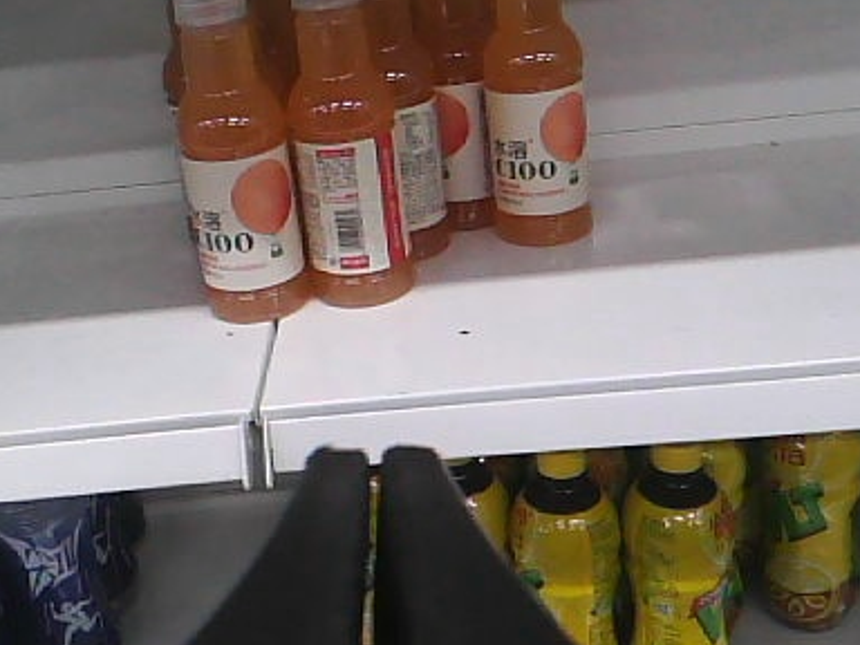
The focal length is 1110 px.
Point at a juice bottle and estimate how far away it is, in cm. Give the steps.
Pixel: (343, 108)
Endpoints: (294, 142), (392, 130)
Apparent size = √((392 - 294)² + (142 - 130)²) = 99 px
Physical size ≈ 5.7 cm
Depth = focal length × physical size / apparent size = 1110 × 5.7 / 99 = 63.9 cm
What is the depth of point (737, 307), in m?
0.615
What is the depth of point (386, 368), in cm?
59.9
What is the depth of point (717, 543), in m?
0.672
